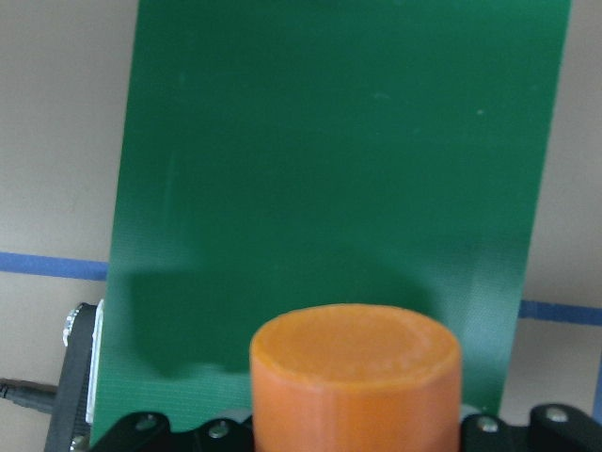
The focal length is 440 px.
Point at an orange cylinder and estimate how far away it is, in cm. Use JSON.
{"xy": [350, 377], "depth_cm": 10.7}
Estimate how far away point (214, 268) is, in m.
0.16
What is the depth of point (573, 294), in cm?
23.5
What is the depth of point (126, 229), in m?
0.16
